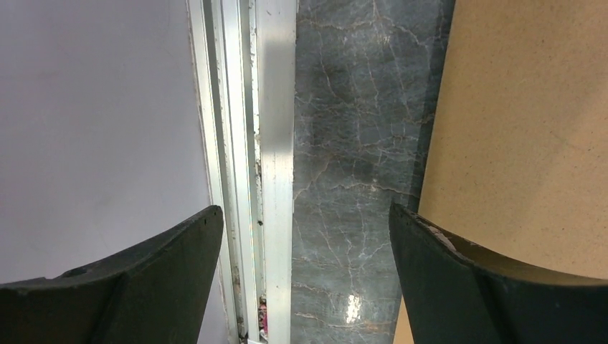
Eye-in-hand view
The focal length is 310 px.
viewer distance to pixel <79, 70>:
13.0 cm
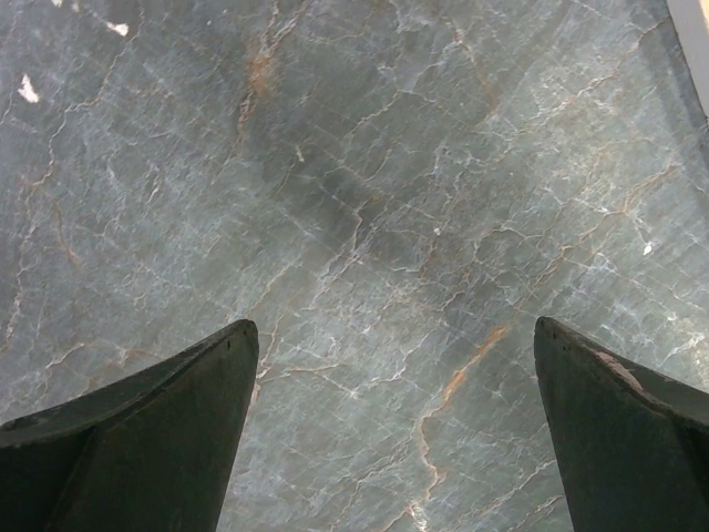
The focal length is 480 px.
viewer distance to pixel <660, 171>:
21.1 cm
